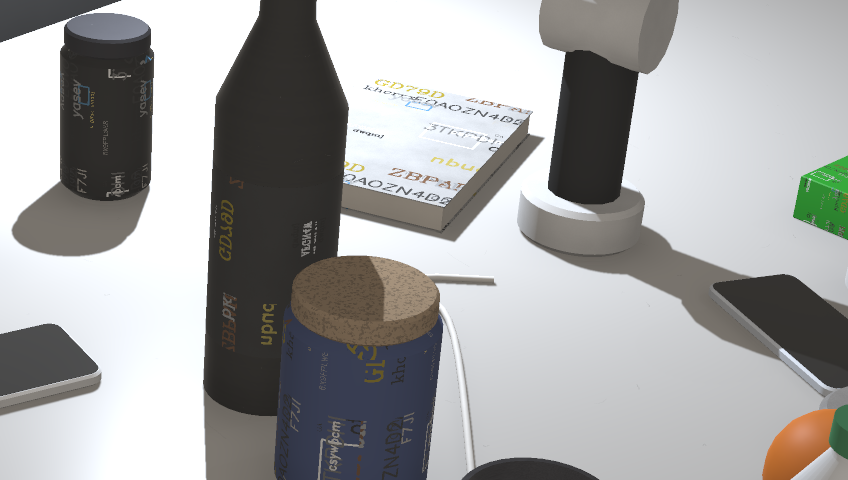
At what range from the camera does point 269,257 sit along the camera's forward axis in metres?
1.002

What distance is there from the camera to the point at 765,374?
1.151 m

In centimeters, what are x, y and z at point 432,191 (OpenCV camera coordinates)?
(0.6, -3.6, 131.0)

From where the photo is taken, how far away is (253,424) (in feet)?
3.409

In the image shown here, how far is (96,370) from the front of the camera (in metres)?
1.062

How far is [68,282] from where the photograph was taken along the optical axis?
1.176 metres

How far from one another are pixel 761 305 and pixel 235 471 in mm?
419

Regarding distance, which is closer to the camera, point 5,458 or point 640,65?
point 5,458

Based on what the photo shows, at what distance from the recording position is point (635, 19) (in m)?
1.201

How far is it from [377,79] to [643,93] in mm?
256

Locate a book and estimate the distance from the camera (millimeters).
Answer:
(423, 150), 1378 millimeters

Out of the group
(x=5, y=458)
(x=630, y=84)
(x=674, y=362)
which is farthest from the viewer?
(x=630, y=84)

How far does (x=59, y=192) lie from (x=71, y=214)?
38 mm

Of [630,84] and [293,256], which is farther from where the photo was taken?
[630,84]

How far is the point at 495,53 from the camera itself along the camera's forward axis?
1659 millimetres

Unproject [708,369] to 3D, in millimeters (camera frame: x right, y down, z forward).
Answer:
(186, 85, 1150)

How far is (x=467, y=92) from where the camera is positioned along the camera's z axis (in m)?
1.561

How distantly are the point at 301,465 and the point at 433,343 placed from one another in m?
0.100
